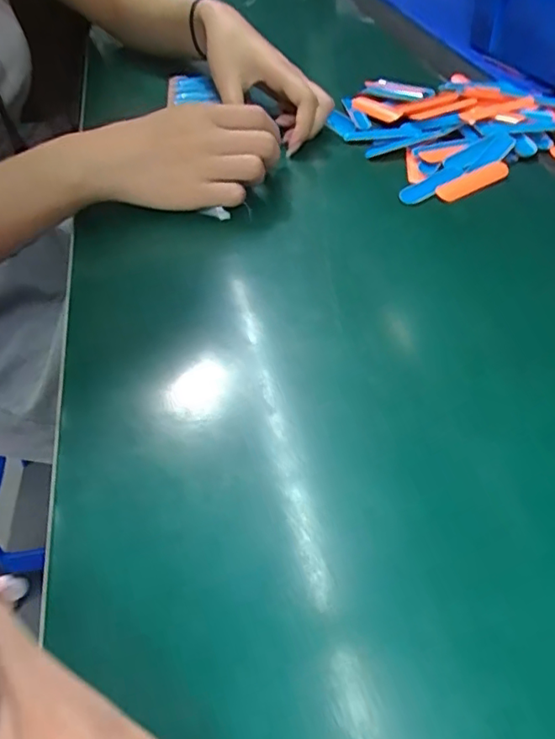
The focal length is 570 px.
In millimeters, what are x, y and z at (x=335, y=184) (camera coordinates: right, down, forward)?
(44, -141, 433)

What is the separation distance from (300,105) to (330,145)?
0.039m

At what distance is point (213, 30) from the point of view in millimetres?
473

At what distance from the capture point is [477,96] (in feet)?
1.621

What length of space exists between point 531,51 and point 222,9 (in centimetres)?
32.0

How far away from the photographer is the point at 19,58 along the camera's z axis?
0.476 meters

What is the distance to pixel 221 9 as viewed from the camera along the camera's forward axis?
45.4 cm

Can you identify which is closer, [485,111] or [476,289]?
[476,289]

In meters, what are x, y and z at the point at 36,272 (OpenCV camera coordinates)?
(-0.243, -0.098, 0.572)

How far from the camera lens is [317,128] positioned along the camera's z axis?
0.471 meters

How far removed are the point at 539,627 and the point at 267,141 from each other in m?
0.331

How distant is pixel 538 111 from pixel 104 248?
1.198 ft

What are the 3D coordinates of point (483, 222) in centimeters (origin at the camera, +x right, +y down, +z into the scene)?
(13.7, -9.8, 37.9)

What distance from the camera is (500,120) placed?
469 millimetres

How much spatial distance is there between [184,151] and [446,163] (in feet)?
0.651

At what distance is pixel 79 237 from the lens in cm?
40.2

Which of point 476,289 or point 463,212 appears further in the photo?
point 463,212

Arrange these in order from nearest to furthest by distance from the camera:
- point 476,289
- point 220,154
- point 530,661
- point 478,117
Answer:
point 530,661 < point 476,289 < point 220,154 < point 478,117

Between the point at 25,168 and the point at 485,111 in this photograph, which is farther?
the point at 485,111

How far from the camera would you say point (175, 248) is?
416 millimetres

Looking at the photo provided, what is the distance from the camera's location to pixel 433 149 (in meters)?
0.442

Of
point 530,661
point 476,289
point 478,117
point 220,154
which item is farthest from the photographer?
point 478,117

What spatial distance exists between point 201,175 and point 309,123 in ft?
0.439
